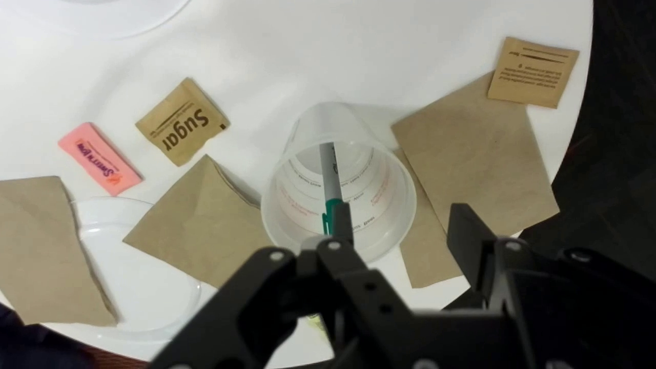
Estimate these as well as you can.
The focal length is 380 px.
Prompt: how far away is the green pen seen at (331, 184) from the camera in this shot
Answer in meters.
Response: 0.263 m

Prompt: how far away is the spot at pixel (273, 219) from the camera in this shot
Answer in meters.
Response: 0.242 m

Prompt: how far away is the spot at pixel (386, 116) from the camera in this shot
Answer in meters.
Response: 0.313 m

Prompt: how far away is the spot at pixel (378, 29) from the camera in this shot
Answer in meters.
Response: 0.280 m

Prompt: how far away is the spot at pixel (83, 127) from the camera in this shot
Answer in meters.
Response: 0.301 m

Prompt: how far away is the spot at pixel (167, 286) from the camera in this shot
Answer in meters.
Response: 0.378 m

